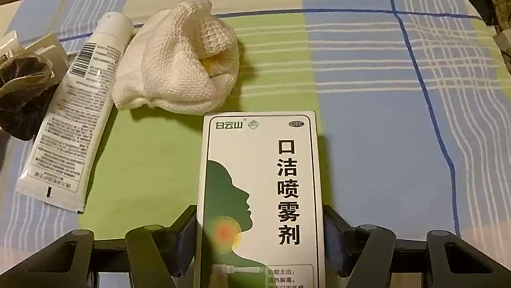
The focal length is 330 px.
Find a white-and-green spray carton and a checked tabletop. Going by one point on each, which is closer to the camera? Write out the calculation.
White-and-green spray carton: at (260, 204), depth ≈ 12.5 cm
Checked tabletop: at (347, 75), depth ≈ 21.0 cm
Depths: 12.5 < 21.0
Closer: white-and-green spray carton
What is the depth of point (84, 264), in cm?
6.8
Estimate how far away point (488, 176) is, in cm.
17.2
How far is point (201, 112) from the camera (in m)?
0.164
